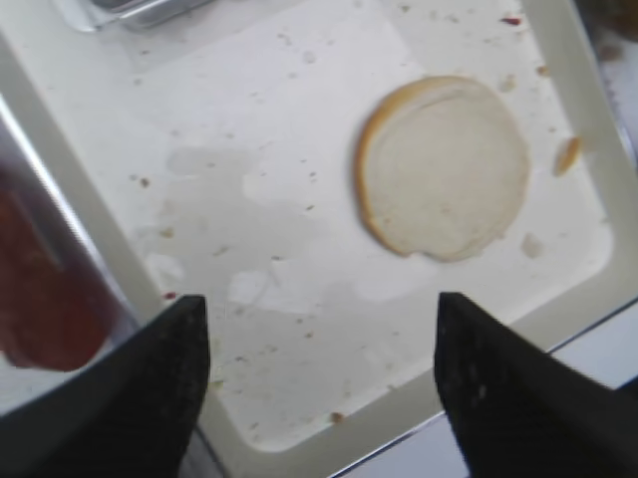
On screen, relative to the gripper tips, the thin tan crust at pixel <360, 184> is higher.
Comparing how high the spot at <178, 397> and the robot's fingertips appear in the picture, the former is lower.
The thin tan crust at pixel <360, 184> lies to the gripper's right.
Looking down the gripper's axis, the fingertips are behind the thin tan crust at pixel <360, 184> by 4.9in.
